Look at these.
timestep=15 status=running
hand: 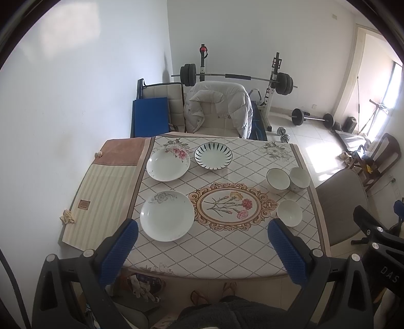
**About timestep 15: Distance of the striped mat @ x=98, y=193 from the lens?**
Roughly 0.646 meters.

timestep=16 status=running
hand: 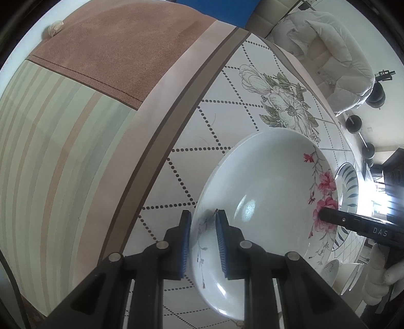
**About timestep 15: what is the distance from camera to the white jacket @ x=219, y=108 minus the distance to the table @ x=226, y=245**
Roughly 0.782 meters.

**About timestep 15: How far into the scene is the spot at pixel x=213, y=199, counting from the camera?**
Roughly 0.625 meters.

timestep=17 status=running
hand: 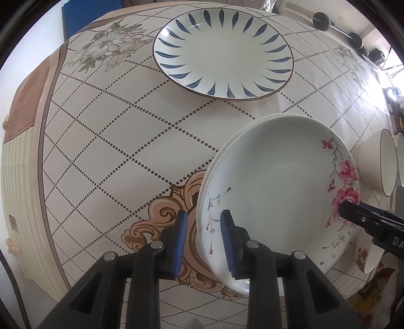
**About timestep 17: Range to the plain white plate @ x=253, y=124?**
Roughly 0.133 meters.

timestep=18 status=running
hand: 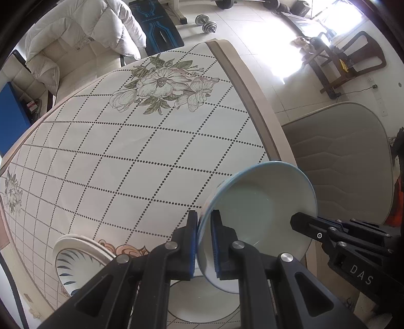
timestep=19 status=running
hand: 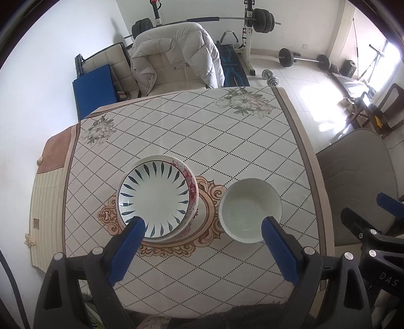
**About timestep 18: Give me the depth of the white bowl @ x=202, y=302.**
Roughly 0.211 meters.

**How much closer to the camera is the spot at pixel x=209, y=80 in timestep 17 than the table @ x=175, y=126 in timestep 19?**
0.288 meters.

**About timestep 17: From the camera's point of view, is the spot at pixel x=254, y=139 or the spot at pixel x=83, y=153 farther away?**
The spot at pixel x=83, y=153.

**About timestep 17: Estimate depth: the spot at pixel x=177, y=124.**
Roughly 0.177 meters.

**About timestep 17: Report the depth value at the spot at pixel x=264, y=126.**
Roughly 0.133 meters.

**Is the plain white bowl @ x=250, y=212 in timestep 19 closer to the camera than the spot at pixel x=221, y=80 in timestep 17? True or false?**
False.

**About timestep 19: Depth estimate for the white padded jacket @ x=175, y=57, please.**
Roughly 0.830 meters.

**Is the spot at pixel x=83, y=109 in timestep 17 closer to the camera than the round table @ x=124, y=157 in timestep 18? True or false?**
True.

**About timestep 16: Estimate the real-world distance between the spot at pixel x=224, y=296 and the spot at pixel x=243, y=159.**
Roughly 0.126 meters.

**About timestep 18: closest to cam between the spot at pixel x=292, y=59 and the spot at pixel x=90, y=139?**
The spot at pixel x=90, y=139.

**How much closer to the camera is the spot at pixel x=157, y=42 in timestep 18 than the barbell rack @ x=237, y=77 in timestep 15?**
0.893 meters.

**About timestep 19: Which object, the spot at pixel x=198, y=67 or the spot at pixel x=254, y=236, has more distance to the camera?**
The spot at pixel x=198, y=67.

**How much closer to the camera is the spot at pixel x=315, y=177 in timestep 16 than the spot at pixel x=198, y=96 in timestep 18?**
0.098 meters.

